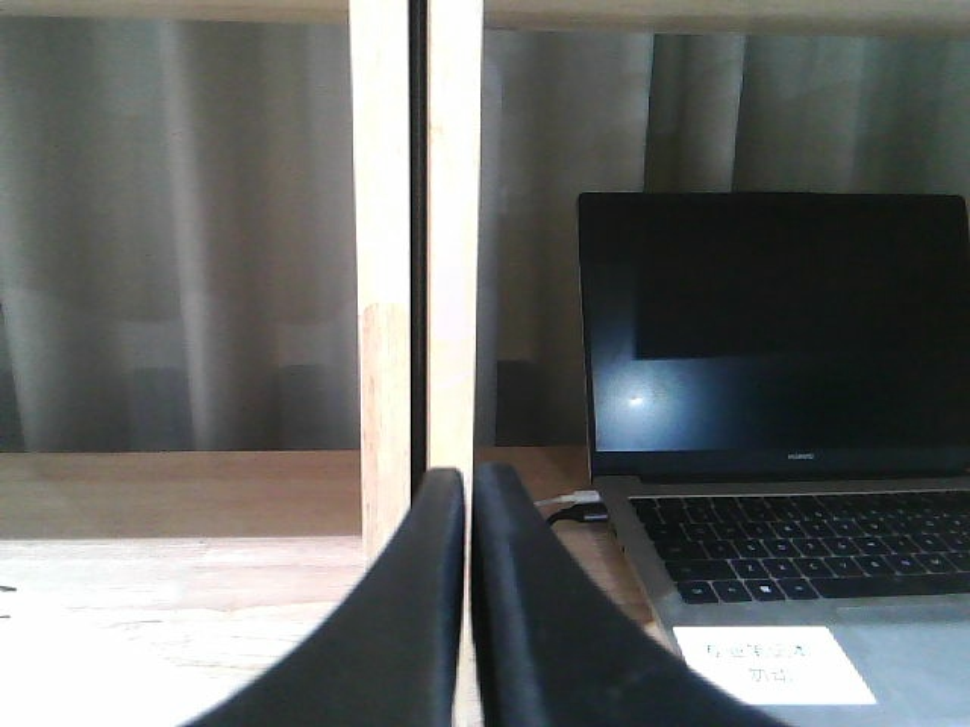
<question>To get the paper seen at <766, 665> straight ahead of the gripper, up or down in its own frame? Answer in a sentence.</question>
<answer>In the gripper's frame, the vertical direction toward the paper seen at <766, 665> is down.</answer>
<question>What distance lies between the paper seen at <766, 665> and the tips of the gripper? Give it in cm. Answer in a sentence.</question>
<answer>The paper seen at <766, 665> sits 31.5 centimetres from the gripper's fingertips.</answer>
